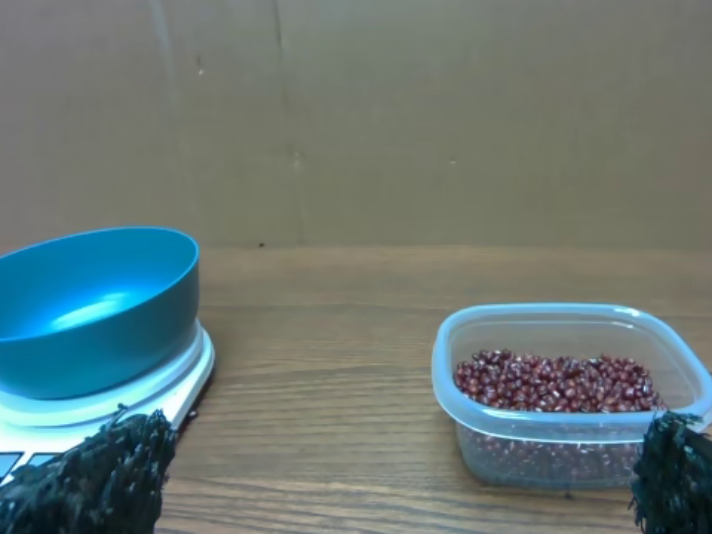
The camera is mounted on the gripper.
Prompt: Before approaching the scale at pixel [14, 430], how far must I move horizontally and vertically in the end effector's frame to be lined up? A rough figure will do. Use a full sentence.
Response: The alignment correction needed for the scale at pixel [14, 430] in the end effector's frame is 26 centimeters to the left and 16 centimeters down.

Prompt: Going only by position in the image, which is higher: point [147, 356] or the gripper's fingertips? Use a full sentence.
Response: Point [147, 356] is higher in the image.

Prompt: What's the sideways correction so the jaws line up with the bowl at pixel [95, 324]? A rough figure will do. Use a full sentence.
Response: The left/right gap between the gripper fingers and the bowl at pixel [95, 324] measures 19 centimeters to the left.

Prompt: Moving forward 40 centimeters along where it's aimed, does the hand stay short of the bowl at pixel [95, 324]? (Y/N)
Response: N

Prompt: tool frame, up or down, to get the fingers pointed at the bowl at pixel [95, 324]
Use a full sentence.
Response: In the gripper frame, pointing straight at the bowl at pixel [95, 324] requires the gripper to move down.

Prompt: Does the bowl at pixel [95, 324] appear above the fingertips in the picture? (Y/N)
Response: Y.

